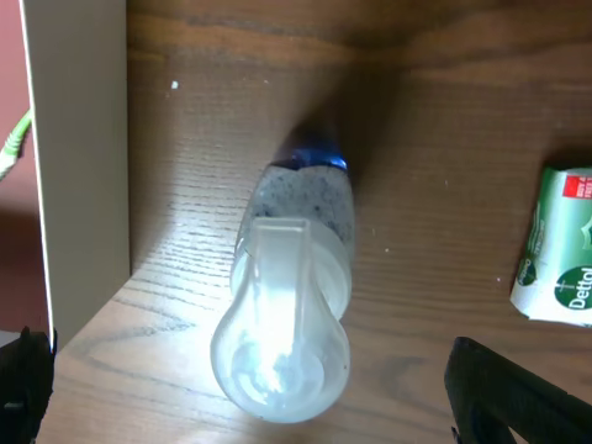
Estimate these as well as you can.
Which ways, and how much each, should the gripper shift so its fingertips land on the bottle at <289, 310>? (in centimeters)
Right by 0.9 centimetres, up by 1.5 centimetres and forward by 0.1 centimetres
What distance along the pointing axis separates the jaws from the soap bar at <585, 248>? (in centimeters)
Approximately 11.1 centimetres
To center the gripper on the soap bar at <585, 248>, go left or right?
Right
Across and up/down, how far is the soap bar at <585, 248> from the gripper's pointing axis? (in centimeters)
Right by 17.5 centimetres and down by 2.8 centimetres
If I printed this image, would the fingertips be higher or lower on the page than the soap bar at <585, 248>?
Lower
